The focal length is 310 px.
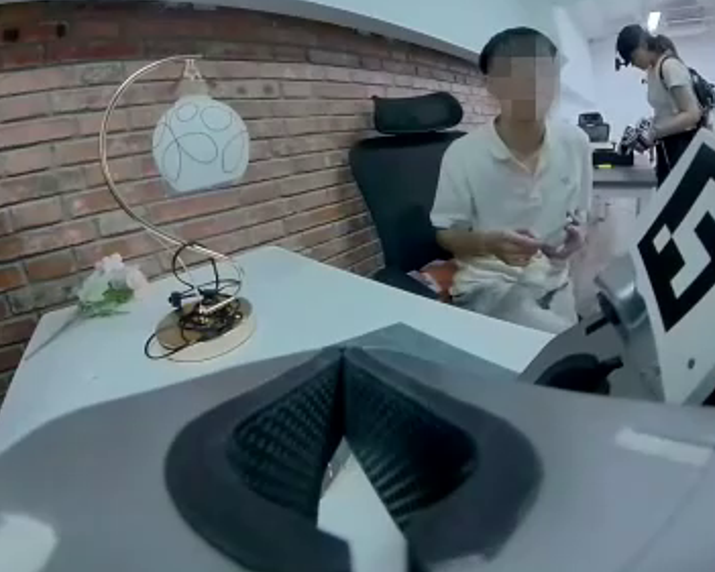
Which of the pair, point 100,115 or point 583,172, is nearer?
point 100,115

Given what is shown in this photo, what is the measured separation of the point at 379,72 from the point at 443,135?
35.9cm

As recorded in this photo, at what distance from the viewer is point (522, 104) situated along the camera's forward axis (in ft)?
1.966

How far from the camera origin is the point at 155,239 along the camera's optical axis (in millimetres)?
650

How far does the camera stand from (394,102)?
0.911 metres

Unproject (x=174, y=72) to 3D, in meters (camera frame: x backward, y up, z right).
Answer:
(-0.547, 0.495, -0.455)

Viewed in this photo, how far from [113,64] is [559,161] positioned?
3.695 ft

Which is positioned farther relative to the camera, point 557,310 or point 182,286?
point 557,310

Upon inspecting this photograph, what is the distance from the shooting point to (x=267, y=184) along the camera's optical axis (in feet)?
2.664

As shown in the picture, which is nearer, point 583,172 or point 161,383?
point 161,383

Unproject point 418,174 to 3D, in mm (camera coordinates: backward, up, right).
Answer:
(-1003, 384, 218)

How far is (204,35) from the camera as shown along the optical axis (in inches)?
21.91

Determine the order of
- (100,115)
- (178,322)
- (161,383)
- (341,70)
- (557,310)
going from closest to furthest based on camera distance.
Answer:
(161,383), (178,322), (100,115), (557,310), (341,70)

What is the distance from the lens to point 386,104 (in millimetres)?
891

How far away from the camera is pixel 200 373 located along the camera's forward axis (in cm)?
36.6

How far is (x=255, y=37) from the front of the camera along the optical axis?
2.115 ft

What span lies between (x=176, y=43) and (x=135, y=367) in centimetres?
72.8

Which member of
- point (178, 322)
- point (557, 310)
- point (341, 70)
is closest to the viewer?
point (178, 322)

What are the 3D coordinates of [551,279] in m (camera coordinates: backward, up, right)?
(-0.752, -0.005, 0.511)

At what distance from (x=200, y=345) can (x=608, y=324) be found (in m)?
0.415

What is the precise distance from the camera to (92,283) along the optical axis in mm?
494

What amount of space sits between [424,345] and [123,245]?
675mm

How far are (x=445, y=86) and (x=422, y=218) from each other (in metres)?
0.853
